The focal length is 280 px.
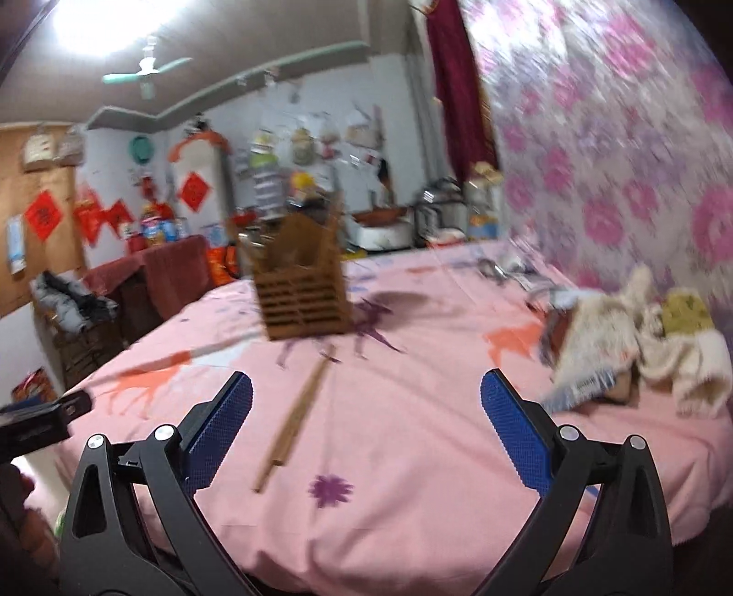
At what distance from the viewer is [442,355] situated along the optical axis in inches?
12.90

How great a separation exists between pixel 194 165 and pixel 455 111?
95.89 inches

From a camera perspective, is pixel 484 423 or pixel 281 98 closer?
pixel 484 423

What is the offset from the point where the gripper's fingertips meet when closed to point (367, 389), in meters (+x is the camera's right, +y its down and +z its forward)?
(0.000, 0.068, 0.164)

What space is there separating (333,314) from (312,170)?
2.412 meters

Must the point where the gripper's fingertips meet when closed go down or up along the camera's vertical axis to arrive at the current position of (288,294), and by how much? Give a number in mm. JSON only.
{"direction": "up", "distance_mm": 34}

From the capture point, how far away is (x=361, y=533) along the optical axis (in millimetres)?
133

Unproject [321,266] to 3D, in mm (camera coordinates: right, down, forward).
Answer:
(-67, -39, 414)

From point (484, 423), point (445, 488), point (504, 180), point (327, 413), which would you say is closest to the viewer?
point (445, 488)

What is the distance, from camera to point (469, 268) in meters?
0.657

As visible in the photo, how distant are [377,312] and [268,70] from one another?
2.583 m

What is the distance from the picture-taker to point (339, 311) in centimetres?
43.5

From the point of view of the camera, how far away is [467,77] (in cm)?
66.5

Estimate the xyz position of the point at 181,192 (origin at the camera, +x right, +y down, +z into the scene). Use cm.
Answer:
(-188.3, -101.9, 228.3)

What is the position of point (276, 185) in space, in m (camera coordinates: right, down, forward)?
(-0.785, -0.934, 2.248)

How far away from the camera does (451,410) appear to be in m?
0.237

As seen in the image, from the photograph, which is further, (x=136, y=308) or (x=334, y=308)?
(x=136, y=308)

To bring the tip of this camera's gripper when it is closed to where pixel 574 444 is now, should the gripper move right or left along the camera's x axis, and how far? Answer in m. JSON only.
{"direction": "right", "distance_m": 0.056}

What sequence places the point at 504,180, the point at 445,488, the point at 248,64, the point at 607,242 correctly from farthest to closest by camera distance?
1. the point at 248,64
2. the point at 504,180
3. the point at 607,242
4. the point at 445,488

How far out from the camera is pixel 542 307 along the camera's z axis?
0.378 m

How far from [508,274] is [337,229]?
380 millimetres

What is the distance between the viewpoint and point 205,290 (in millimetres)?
2097

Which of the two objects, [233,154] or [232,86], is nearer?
[232,86]

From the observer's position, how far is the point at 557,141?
43.4cm

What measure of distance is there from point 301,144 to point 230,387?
2.790m

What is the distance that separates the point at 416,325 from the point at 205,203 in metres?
2.677

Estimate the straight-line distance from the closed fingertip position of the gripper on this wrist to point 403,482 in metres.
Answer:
0.113
